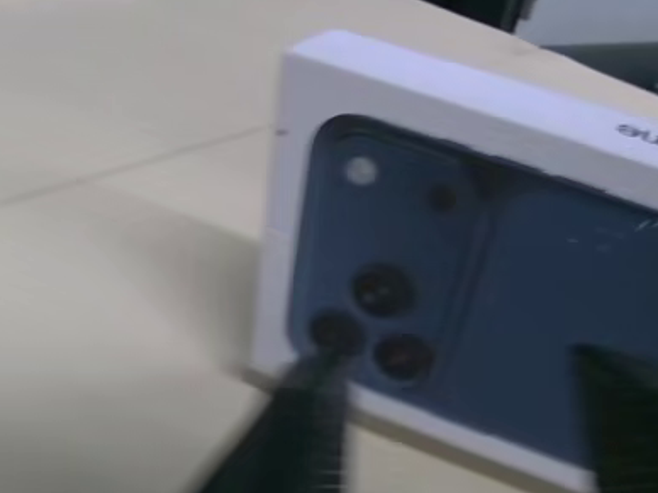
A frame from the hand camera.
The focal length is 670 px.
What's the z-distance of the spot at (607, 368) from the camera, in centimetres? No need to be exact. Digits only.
9
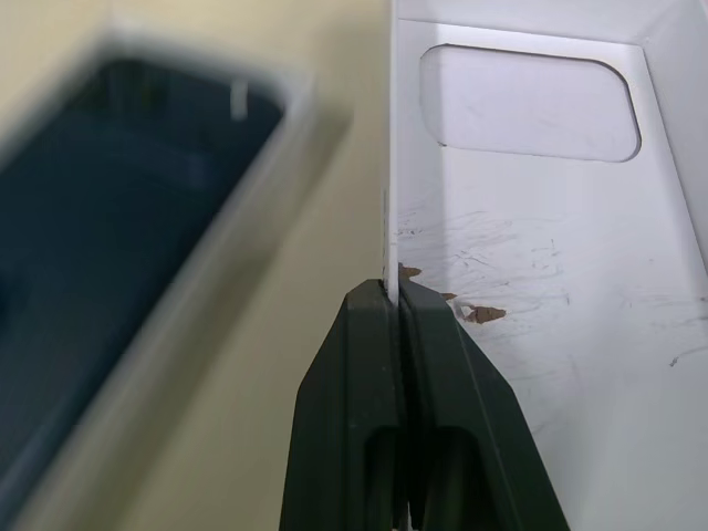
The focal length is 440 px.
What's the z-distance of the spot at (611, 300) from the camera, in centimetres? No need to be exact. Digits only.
12
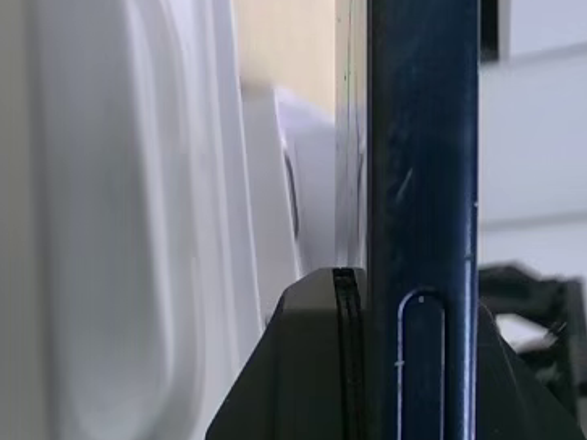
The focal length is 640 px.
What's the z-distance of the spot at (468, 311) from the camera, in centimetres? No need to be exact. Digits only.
6
